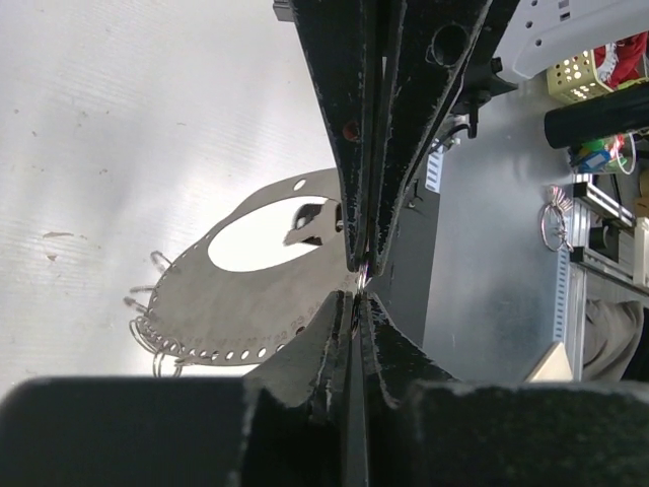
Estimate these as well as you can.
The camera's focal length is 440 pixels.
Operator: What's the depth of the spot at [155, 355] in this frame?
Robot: Approximately 13.9 inches.
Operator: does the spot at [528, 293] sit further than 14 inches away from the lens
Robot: Yes.
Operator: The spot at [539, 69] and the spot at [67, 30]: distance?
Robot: Approximately 15.8 inches.
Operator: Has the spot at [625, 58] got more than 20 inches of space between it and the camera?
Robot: Yes.
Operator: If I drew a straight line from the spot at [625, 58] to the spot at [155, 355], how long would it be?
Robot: Approximately 35.9 inches.
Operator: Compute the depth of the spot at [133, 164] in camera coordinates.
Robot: Approximately 14.0 inches.
